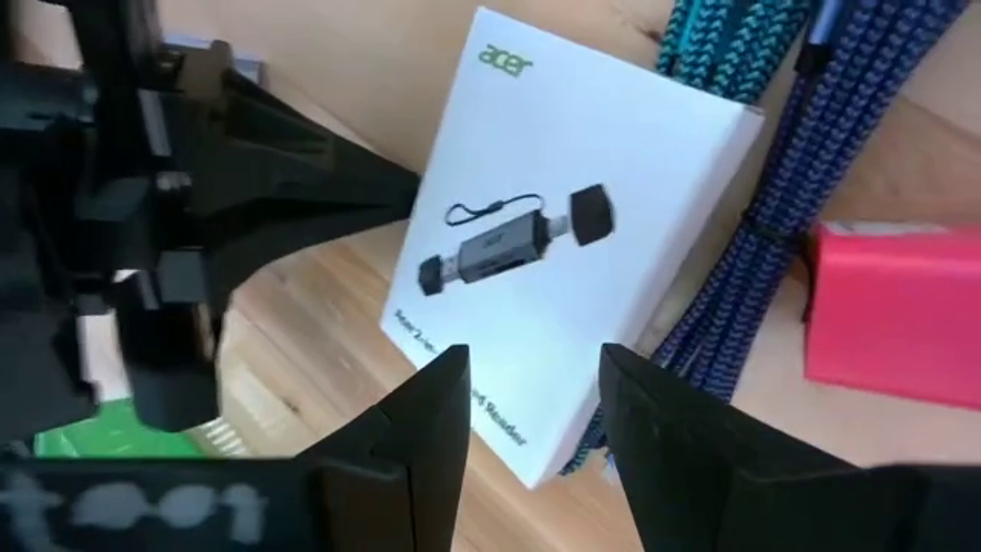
With respect to the pink charger @ (x=894, y=328), the white box @ (x=567, y=121) is positioned to the left in the frame.
In this shot, the vertical image direction of the pink charger @ (x=894, y=328) with respect to the white box @ (x=567, y=121) is down.
